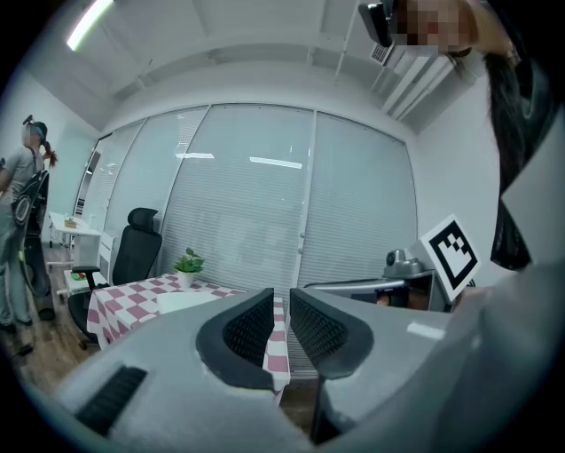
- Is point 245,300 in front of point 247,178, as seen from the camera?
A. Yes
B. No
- A. Yes
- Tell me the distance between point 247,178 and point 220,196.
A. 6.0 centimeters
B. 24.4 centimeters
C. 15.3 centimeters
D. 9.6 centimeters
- B. 24.4 centimeters
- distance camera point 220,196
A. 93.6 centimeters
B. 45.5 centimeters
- A. 93.6 centimeters
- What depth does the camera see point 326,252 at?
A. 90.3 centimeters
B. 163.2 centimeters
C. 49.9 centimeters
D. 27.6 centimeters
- A. 90.3 centimeters
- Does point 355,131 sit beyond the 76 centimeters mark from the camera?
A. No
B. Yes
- B. Yes
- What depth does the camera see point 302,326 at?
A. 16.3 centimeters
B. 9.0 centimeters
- B. 9.0 centimeters
